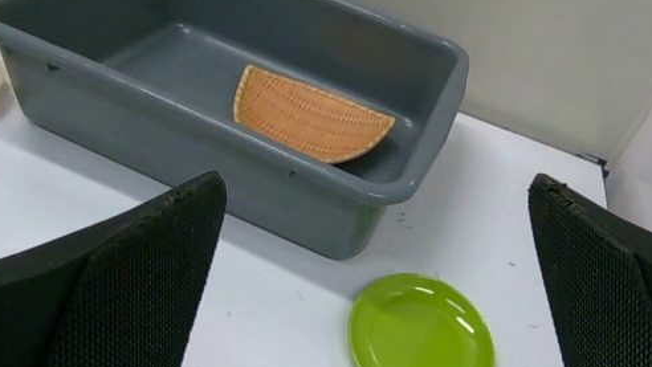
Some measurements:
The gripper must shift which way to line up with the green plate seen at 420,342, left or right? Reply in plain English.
Relative to my fingers, the green plate seen at 420,342 is on my right.

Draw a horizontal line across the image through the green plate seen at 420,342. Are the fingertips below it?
No.

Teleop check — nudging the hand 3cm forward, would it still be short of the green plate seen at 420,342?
yes

